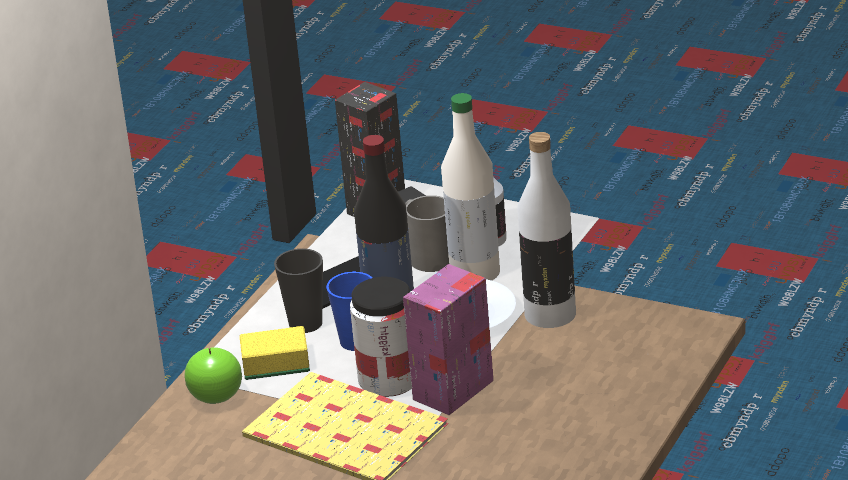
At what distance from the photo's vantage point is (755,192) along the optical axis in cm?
576.0

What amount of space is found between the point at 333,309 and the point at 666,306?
49.2cm

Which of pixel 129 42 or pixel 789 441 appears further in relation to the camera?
pixel 129 42

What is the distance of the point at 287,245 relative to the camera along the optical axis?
572.4cm

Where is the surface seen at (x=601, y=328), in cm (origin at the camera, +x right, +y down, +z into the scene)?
(25.9, 12.9, 400.5)

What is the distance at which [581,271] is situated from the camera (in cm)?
555.6

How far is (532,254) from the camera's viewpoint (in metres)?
3.95

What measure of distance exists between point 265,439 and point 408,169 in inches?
85.76

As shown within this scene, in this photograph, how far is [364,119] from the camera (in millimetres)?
4187

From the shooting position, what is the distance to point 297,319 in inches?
158.95

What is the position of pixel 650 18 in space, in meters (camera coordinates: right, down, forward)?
(0.531, -0.519, 6.448)

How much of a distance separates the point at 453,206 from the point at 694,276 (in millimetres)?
1537

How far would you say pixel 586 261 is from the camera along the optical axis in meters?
5.59

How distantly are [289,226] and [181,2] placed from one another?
1.18 metres

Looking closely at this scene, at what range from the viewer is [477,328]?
12.595 feet

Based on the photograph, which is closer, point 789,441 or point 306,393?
point 306,393

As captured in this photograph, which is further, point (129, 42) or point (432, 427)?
point (129, 42)

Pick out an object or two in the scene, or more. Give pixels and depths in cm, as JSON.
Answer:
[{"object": "book", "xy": [345, 428], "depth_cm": 382.7}, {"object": "box", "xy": [363, 121], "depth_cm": 419.0}]
